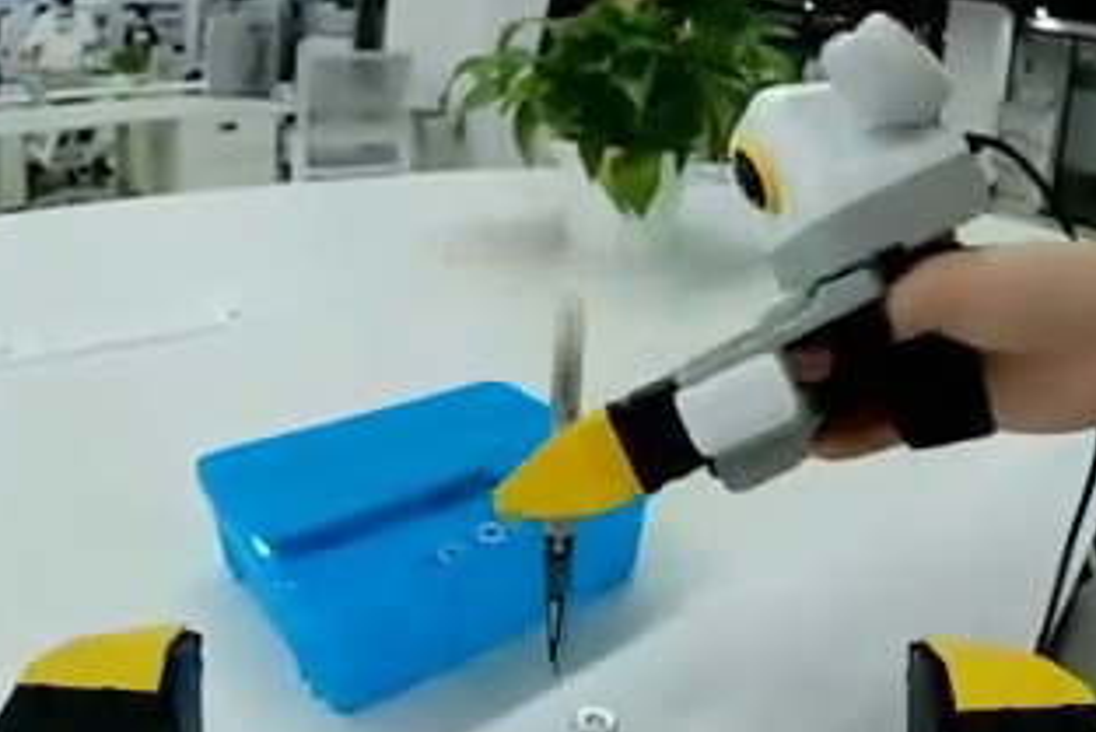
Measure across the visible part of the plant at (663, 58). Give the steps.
Real span: about 31.6 cm
Edge pixels: (523, 156), (747, 0)
Apparent span = sqrt((747 - 523)^2 + (156 - 0)^2) = 273 px
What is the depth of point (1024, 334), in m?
0.184
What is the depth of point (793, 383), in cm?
19.3
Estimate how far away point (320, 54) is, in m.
2.856
